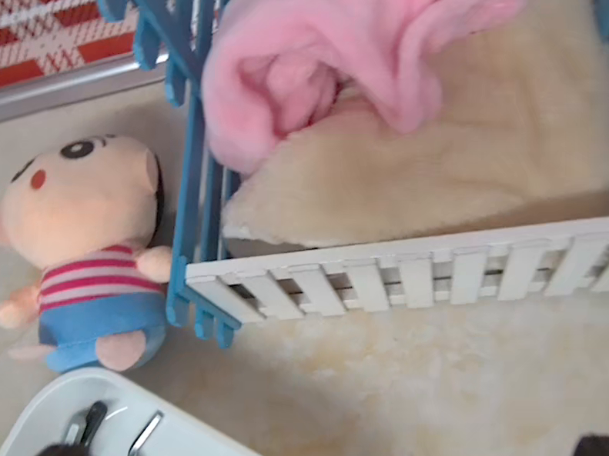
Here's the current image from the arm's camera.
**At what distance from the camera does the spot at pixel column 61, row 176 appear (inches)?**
14.5 inches

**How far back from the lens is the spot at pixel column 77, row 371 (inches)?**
13.6 inches

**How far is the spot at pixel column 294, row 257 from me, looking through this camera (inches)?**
11.9 inches

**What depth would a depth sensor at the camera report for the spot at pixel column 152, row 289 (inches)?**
14.6 inches

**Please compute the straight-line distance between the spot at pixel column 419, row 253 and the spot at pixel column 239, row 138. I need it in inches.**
5.1 inches

